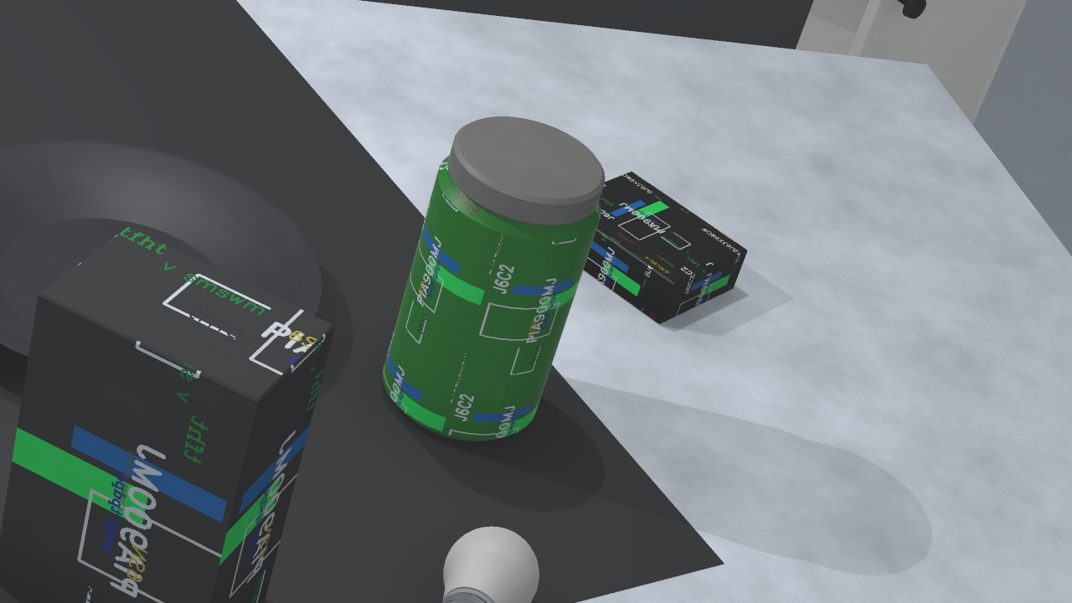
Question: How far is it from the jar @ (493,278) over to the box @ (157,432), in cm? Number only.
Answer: 21.8

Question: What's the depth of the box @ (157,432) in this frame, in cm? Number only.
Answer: 80.0

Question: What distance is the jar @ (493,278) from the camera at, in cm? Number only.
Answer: 96.9

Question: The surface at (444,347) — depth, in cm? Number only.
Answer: 99.6

